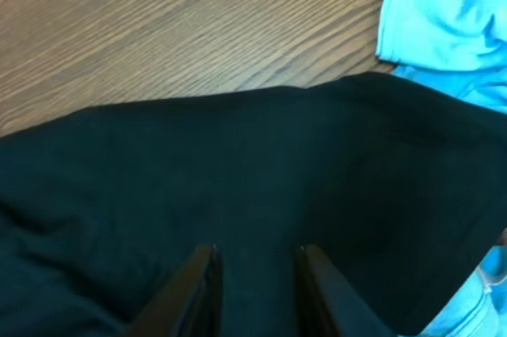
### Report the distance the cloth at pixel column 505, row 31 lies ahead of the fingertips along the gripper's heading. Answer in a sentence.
Moving straight along its axis, the tool tip reaches the level of the cloth at pixel column 505, row 31 after 22.4 cm.

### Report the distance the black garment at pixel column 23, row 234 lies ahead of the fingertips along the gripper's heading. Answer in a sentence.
Moving straight along its axis, the tool tip reaches the level of the black garment at pixel column 23, row 234 after 20.7 cm.

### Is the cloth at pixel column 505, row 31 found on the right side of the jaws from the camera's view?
Yes.

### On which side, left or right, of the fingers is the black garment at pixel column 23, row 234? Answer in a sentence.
To bring the tool in line with the black garment at pixel column 23, row 234, nudge it left.

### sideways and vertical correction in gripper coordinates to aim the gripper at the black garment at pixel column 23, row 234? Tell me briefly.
Shift 20.1 cm to the left and 17.2 cm down.

